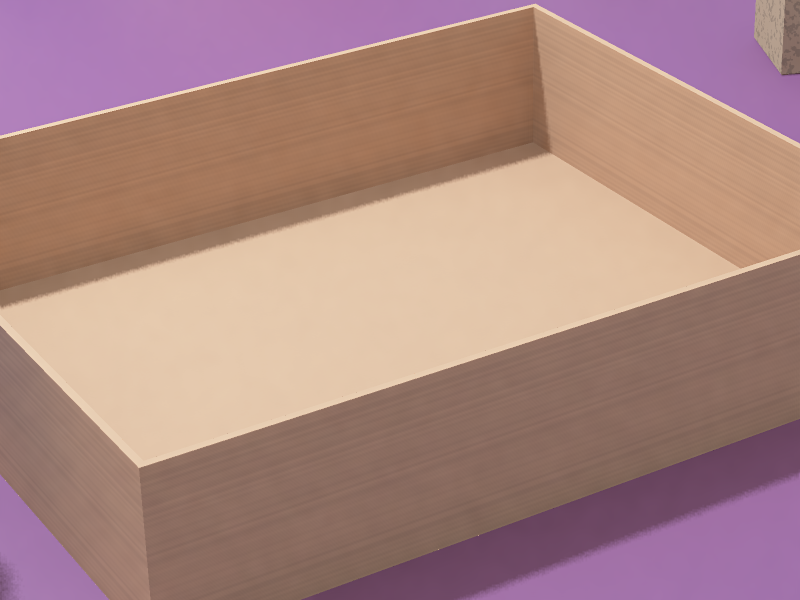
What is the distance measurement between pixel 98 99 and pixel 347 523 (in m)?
0.404

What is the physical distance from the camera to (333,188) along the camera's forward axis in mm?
971

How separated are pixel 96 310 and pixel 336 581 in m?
0.202

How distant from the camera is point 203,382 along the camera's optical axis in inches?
33.11

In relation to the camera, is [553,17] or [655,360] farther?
[553,17]

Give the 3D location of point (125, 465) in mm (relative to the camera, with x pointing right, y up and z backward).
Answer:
(-79, -48, -685)

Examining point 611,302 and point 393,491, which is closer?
point 393,491

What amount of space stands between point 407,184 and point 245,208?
73 millimetres

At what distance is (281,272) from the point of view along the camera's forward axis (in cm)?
91.5

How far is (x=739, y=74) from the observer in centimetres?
108.5

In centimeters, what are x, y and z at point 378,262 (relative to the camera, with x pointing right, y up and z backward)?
(-0.8, 1.5, -92.0)

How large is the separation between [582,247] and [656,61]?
0.201m

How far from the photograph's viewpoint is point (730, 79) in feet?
3.543

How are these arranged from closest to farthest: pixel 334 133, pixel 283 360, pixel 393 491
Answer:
pixel 393 491 < pixel 283 360 < pixel 334 133

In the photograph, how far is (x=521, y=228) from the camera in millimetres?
943

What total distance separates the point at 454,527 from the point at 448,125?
27.9 cm

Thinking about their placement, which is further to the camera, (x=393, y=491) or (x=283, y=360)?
(x=283, y=360)

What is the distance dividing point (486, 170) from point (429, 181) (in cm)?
2.6

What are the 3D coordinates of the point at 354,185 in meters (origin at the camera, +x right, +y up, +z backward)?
(-0.019, 0.047, -0.976)

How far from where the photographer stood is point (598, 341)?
75.1cm

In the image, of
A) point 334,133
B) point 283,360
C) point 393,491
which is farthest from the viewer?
point 334,133

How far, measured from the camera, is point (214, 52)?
1.123 meters

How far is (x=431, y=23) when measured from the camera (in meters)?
1.150
